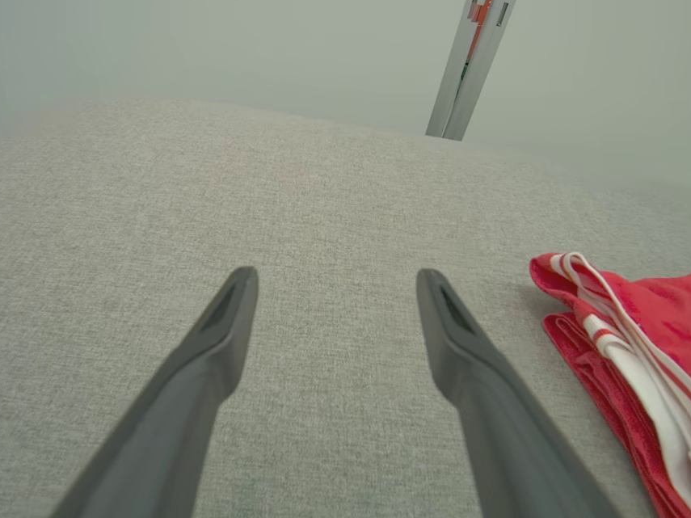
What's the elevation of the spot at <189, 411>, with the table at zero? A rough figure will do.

It's 103 mm up.

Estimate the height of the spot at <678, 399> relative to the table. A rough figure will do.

It's 26 mm up.

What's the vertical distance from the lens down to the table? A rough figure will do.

It's 173 mm up.

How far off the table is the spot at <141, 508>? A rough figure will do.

It's 104 mm up.

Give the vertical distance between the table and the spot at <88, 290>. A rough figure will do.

Its height is 0 mm.

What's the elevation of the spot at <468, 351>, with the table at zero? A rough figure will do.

It's 109 mm up.

